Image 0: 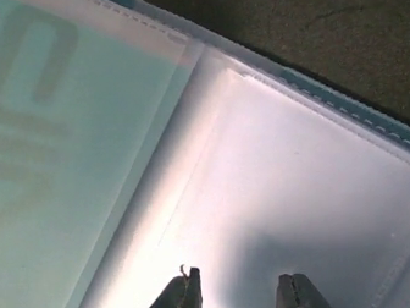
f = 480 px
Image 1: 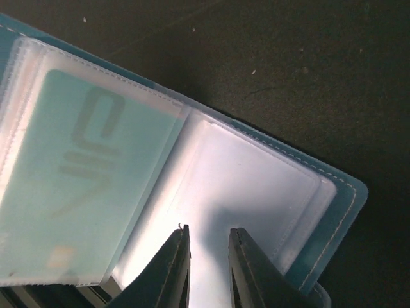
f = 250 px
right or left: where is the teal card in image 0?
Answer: left
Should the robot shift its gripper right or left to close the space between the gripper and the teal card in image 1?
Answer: left
